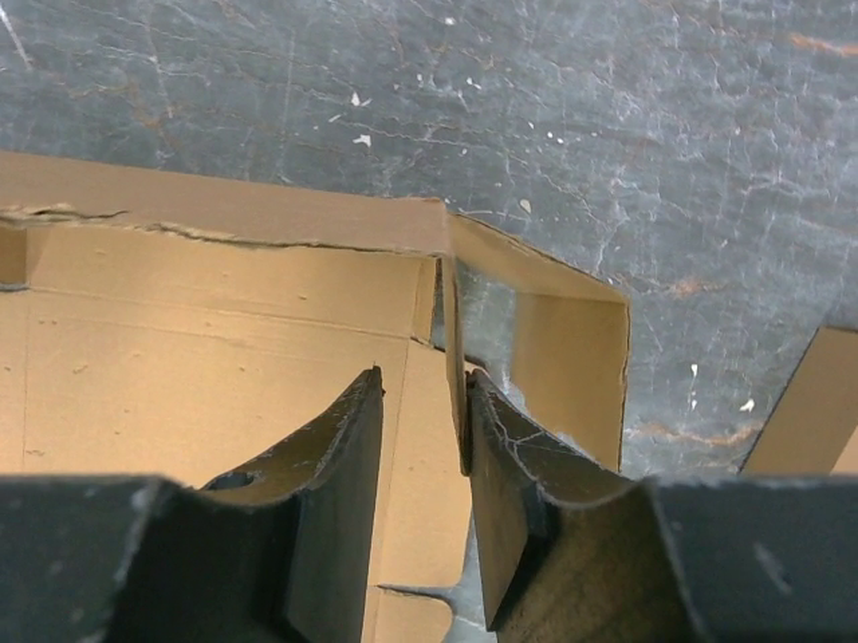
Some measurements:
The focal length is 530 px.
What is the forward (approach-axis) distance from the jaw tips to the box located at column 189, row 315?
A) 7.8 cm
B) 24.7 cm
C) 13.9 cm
C

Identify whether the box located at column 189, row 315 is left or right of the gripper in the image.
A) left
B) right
A

